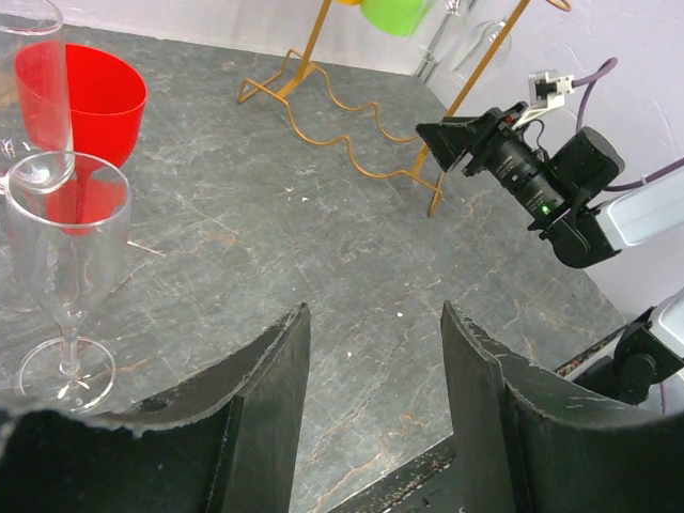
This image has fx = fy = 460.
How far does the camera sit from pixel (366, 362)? roughly 0.505 m
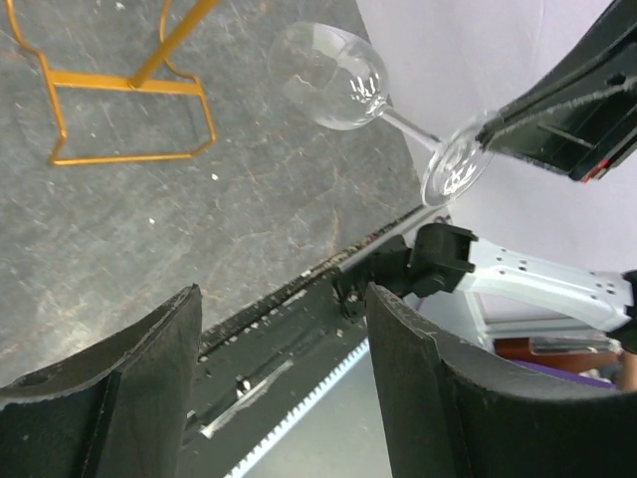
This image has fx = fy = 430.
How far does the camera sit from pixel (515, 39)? roughly 0.726 m
